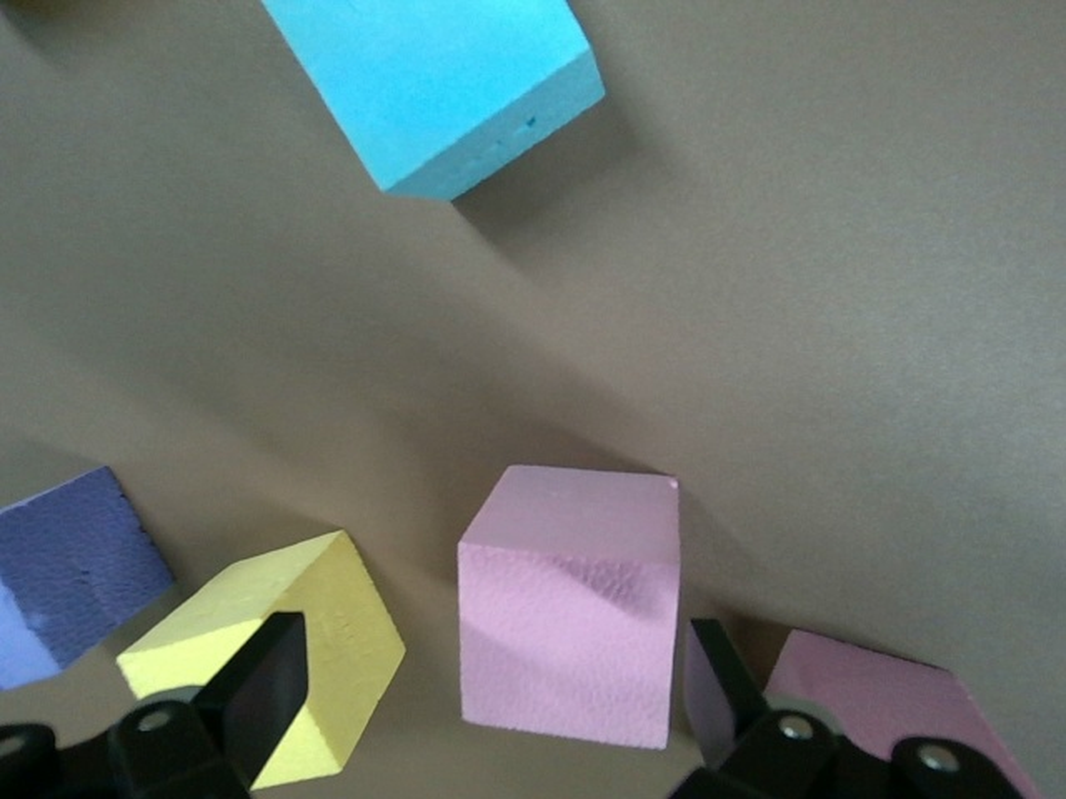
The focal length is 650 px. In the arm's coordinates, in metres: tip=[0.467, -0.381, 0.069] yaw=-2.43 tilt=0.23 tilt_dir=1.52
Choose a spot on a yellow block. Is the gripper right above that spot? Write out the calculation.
Yellow block: at (317, 578)
Spot straight below the gripper: (507, 623)
Offset right in the image ≈ -0.077 m
Offset up in the image ≈ -0.013 m (measured in the arm's xy plane; from this camera angle, the point appears above the landing spot)
Image right, in the arm's axes = (cos(yaw), sin(yaw)) = (cos(-2.43), sin(-2.43)) = (-0.757, -0.653)
Image up, in the arm's axes = (-sin(yaw), cos(yaw)) = (0.653, -0.757)
Move = offset right * image right + offset up * image up = -0.077 * (-0.757, -0.653) + (-0.013) * (0.653, -0.757) = (0.050, 0.060) m
Target = tip + move = (0.467, -0.381) + (0.050, 0.060) = (0.517, -0.321) m
Length of the move = sqrt(0.050^2 + 0.060^2) = 0.078 m
Lined up (within 0.02 m)? 0.078 >= 0.02, so no
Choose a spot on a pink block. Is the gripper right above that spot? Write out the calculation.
Pink block: at (568, 553)
Spot straight below the gripper: (507, 623)
Offset right in the image ≈ 0.017 m
Offset up in the image ≈ 0.021 m
Image right, in the arm's axes = (cos(yaw), sin(yaw)) = (cos(-2.43), sin(-2.43)) = (-0.757, -0.653)
Image up, in the arm's axes = (-sin(yaw), cos(yaw)) = (0.653, -0.757)
Move = offset right * image right + offset up * image up = 0.017 * (-0.757, -0.653) + 0.021 * (0.653, -0.757) = (0.001, -0.027) m
Target = tip + move = (0.467, -0.381) + (0.001, -0.027) = (0.468, -0.408) m
Length of the move = sqrt(0.001^2 + (-0.027)^2) = 0.027 m
Lined up (within 0.02 m)? 0.027 >= 0.02, so no
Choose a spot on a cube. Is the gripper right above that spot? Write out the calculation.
Cube: at (438, 90)
Spot straight below the gripper: (507, 623)
Offset right in the image ≈ -0.012 m
Offset up in the image ≈ 0.135 m
Image right, in the arm's axes = (cos(yaw), sin(yaw)) = (cos(-2.43), sin(-2.43)) = (-0.757, -0.653)
Image up, in the arm's axes = (-sin(yaw), cos(yaw)) = (0.653, -0.757)
Move = offset right * image right + offset up * image up = -0.012 * (-0.757, -0.653) + 0.135 * (0.653, -0.757) = (0.097, -0.094) m
Target = tip + move = (0.467, -0.381) + (0.097, -0.094) = (0.564, -0.475) m
Length of the move = sqrt(0.097^2 + (-0.094)^2) = 0.135 m
Lined up (within 0.02 m)? 0.135 >= 0.02, so no
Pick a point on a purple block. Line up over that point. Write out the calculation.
Purple block: at (84, 570)
Spot straight below the gripper: (507, 623)
Offset right in the image ≈ -0.168 m
Offset up in the image ≈ -0.015 m (measured in the arm's xy plane; from this camera angle, the point appears above the landing spot)
Image right, in the arm's axes = (cos(yaw), sin(yaw)) = (cos(-2.43), sin(-2.43)) = (-0.757, -0.653)
Image up, in the arm's axes = (-sin(yaw), cos(yaw)) = (0.653, -0.757)
Move = offset right * image right + offset up * image up = -0.168 * (-0.757, -0.653) + (-0.015) * (0.653, -0.757) = (0.117, 0.121) m
Target = tip + move = (0.467, -0.381) + (0.117, 0.121) = (0.584, -0.260) m
Length of the move = sqrt(0.117^2 + 0.121^2) = 0.168 m
Lined up before the move (within 0.02 m)? 0.168 >= 0.02, so no
